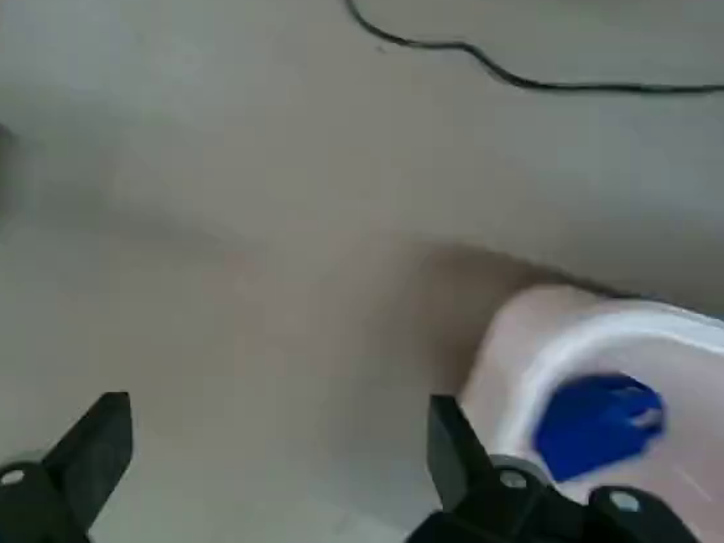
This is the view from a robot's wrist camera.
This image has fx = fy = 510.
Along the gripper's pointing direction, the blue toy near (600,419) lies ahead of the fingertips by 217 mm.
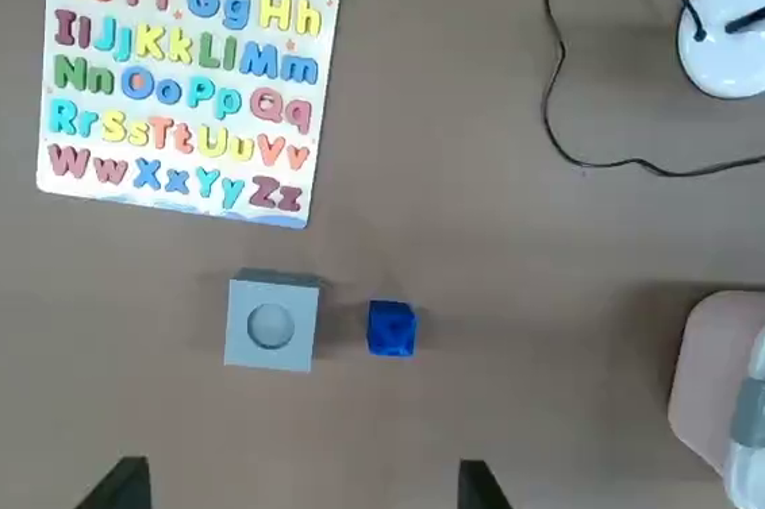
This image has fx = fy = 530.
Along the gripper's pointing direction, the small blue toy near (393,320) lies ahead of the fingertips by 394 mm.
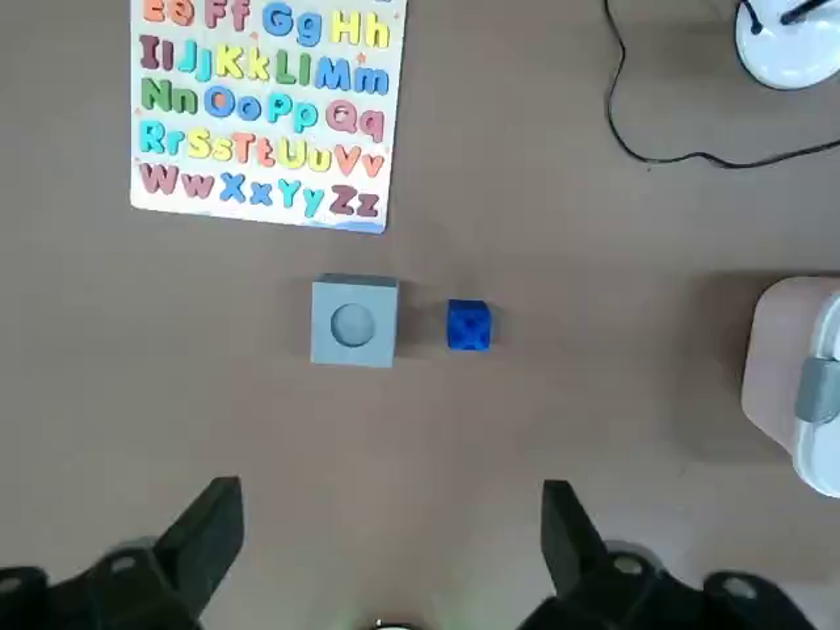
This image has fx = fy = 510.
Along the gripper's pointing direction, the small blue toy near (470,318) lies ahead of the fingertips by 407 mm.
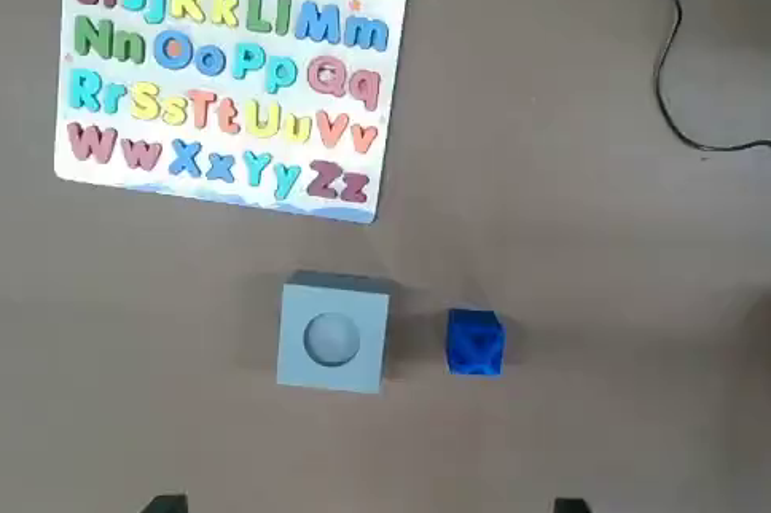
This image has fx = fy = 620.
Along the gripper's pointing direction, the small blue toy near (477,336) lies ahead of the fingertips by 387 mm.
